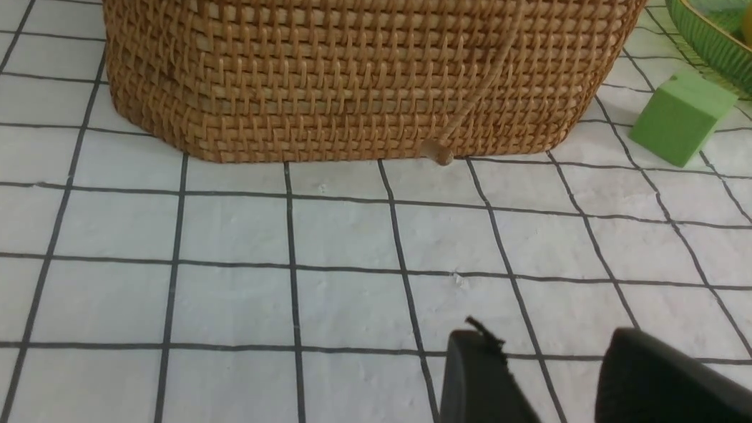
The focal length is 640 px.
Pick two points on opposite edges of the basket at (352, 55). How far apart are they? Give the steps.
True size ≈ 23.8 cm
Opposite edges: (105, 56), (617, 56)
Size in the image = 617 - 105 = 512 px
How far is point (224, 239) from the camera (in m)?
0.268
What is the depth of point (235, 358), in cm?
23.0
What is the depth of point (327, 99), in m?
0.283
